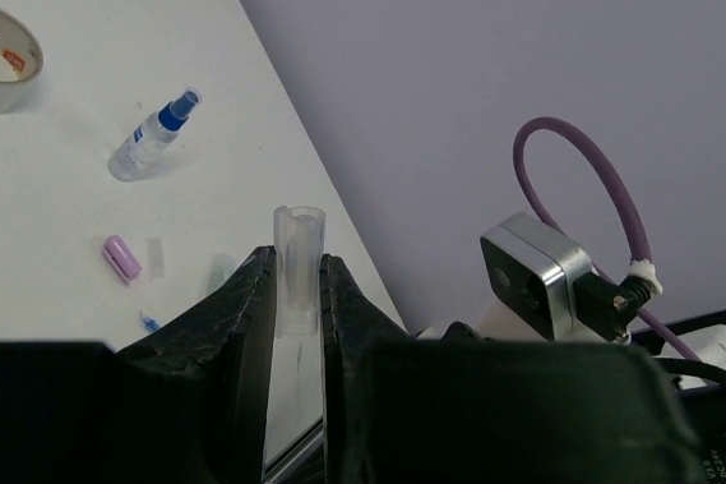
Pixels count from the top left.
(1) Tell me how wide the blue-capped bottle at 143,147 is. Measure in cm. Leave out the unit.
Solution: 2.9
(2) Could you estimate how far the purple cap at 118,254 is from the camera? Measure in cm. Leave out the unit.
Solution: 44.1
